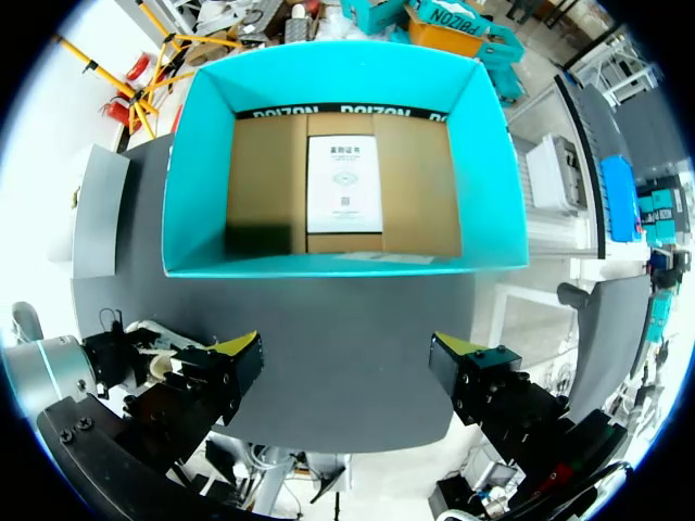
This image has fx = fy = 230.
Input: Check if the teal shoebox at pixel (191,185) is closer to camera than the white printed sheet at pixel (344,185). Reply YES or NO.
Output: YES
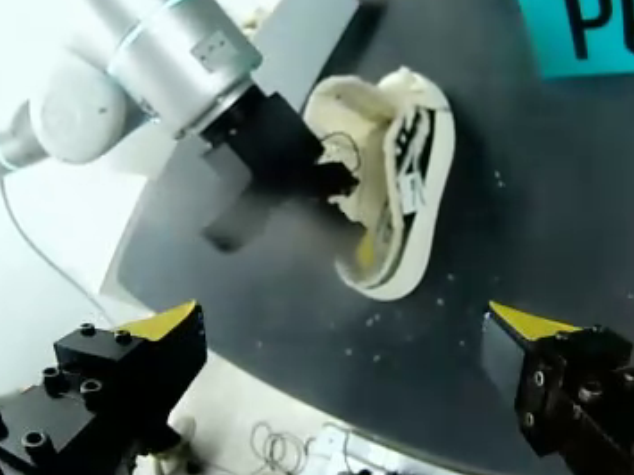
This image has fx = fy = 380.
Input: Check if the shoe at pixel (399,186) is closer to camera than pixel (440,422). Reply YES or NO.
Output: NO
